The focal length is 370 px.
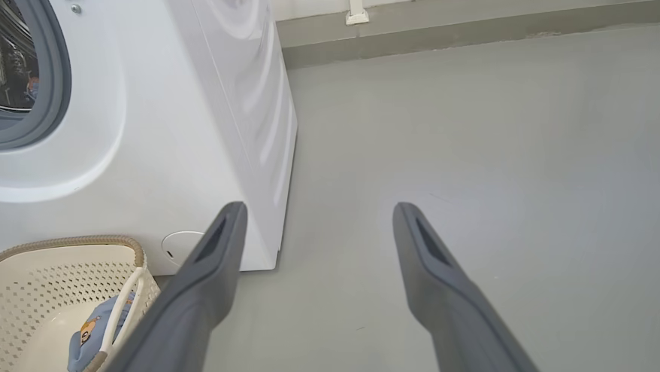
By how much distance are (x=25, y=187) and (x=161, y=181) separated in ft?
0.691

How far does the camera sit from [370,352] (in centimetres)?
49.8

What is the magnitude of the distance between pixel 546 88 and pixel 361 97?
0.419 meters

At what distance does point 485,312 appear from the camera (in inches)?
3.12

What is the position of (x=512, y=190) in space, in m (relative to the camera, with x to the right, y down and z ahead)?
(0.310, 0.006, 0.656)

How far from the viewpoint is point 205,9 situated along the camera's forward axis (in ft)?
1.224

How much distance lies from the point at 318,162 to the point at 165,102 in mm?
446

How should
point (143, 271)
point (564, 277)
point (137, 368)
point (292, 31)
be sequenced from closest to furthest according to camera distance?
1. point (137, 368)
2. point (143, 271)
3. point (564, 277)
4. point (292, 31)

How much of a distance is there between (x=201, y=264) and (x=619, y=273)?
2.020ft

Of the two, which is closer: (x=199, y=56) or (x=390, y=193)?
(x=199, y=56)

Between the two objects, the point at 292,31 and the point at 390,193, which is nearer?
the point at 390,193

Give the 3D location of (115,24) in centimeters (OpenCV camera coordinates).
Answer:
(-19.1, -14.4, 31.3)

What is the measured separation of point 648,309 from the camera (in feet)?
1.595

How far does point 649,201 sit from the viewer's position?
599 mm

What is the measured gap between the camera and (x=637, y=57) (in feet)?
2.939

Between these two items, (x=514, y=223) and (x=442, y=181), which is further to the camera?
(x=442, y=181)

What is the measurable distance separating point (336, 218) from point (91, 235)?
383 mm

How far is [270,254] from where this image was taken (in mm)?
561

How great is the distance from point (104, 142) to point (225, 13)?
208 mm

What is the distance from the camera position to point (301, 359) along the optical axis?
0.503 m

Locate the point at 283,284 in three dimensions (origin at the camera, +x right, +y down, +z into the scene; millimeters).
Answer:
(-69, 149, 587)

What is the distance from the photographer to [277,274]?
601 millimetres

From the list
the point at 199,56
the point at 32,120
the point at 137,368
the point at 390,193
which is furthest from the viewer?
the point at 390,193
